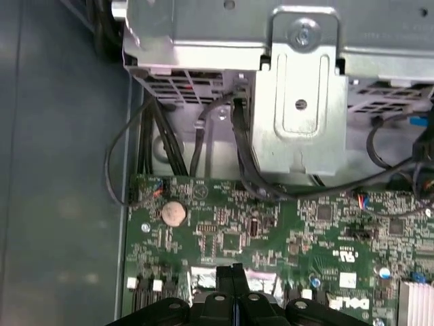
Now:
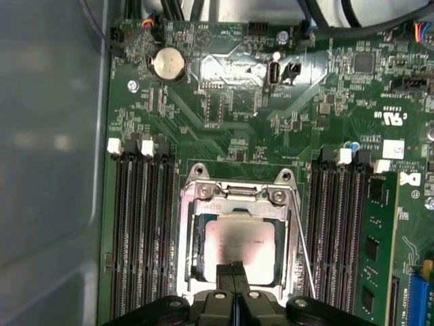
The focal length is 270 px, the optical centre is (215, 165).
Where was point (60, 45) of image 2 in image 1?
[96, 231]
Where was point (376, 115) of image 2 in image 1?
[334, 254]
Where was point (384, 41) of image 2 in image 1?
[340, 196]
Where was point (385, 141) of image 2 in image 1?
[341, 274]
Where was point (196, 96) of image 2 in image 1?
[195, 236]
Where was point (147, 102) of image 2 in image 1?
[156, 240]
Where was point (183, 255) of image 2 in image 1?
out of view
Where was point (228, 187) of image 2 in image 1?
hidden
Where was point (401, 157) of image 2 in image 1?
[354, 286]
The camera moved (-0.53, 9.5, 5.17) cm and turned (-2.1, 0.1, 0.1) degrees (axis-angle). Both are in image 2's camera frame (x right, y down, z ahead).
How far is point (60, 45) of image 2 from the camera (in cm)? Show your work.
In image 1: (96, 231)
Lens distortion: small
Without the rotation = (96, 231) rotated by (2.1, -0.1, -0.1) degrees = (97, 221)
Shift in y = 221 - 45 = 176 px
Pixels from centre = 221 - 165 = 56 px
Depth = (focal length * move down - pixels from centre * move ahead) / shift = (270 * 9.5 - 56 * 5.17) / 176 = (2565 - 289.52) / 176 = 2275.48 / 176 = 12.9 cm
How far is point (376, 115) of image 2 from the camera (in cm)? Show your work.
In image 1: (334, 254)
Lens distortion: small
Without the rotation = (334, 254) rotated by (2.1, -0.1, -0.1) degrees = (332, 243)
Shift in y = 243 - 115 = 128 px
Pixels from centre = 243 - 165 = 78 px
Depth = (focal length * move down - pixels from centre * move ahead) / shift = (270 * 9.5 - 78 * 5.17) / 128 = (2565 - 403.26) / 128 = 2161.74 / 128 = 16.9 cm
